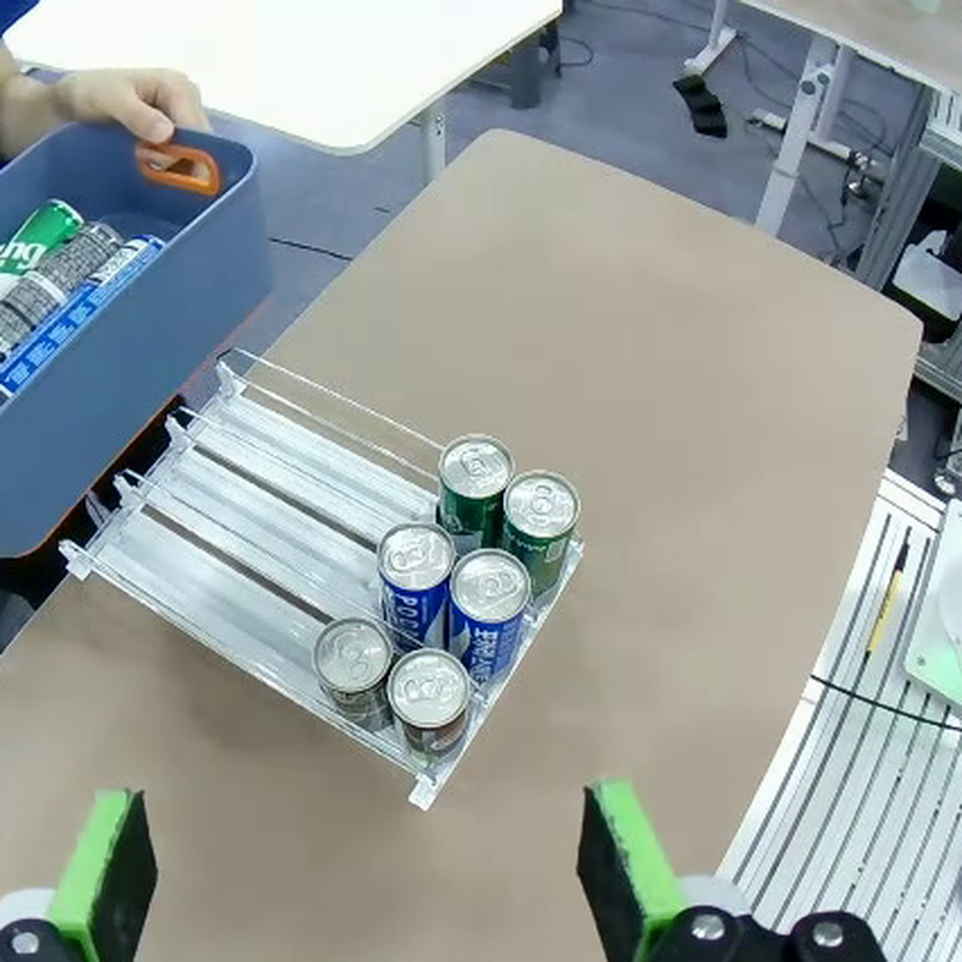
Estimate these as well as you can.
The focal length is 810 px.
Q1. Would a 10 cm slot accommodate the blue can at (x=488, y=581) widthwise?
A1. Yes.

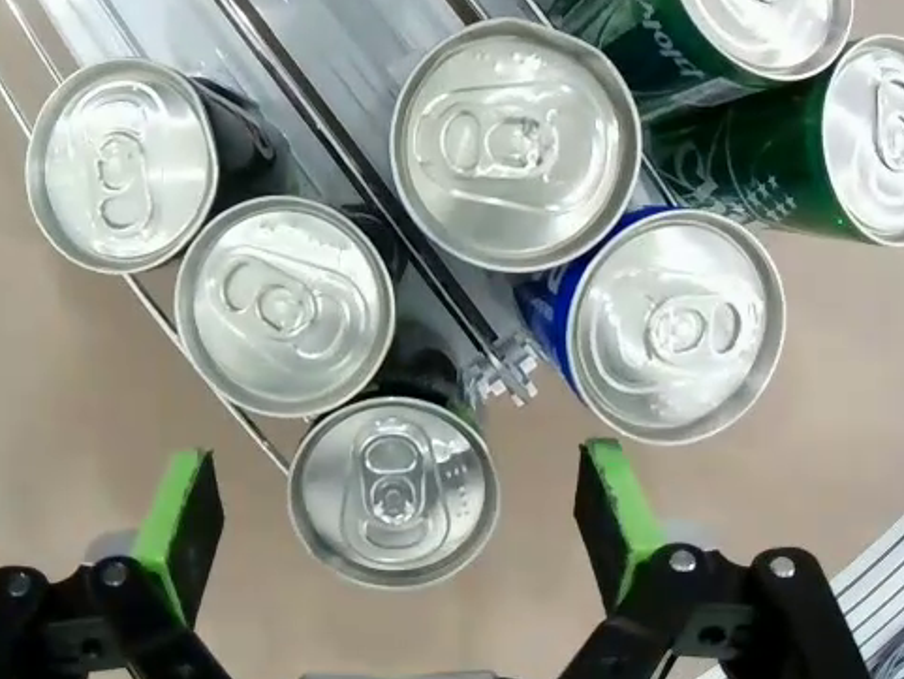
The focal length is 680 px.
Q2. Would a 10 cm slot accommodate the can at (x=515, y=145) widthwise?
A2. Yes.

